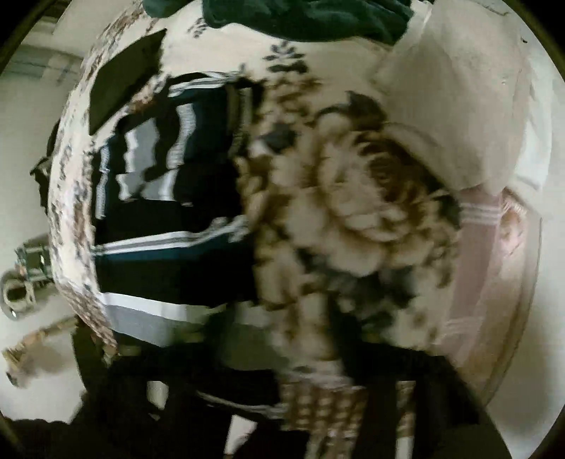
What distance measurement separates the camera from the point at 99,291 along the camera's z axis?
1.065ft

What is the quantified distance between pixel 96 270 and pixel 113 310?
89mm

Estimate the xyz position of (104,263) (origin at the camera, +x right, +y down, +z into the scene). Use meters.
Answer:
(-0.329, 0.042, 0.300)

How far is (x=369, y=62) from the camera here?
147mm

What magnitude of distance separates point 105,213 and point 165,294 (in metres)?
0.205

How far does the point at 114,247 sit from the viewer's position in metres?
0.281

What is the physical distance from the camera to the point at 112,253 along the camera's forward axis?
285 millimetres

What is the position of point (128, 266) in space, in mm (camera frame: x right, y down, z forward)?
(-239, 39, 272)

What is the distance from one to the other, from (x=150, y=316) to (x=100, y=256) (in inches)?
6.71

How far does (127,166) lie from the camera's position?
0.265 meters

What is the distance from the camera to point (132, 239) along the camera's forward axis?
0.854 feet

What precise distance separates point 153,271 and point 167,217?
0.079 meters

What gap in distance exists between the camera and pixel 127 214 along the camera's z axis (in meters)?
0.262

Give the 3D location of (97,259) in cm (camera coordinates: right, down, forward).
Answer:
(-36.4, 3.6, 30.9)

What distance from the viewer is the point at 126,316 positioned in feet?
0.977

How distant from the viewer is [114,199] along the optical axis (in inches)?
11.07
